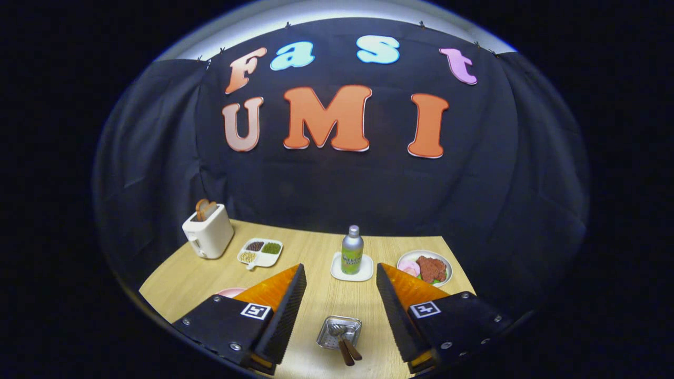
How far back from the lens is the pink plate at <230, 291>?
36.6 centimeters.
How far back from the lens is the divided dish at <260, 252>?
56.6 centimeters.
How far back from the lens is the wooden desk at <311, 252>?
61.0 centimeters.
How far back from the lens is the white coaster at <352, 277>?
48.0 centimeters.
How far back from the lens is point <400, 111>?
53.8 centimeters.
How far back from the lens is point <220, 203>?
94.1 centimeters.
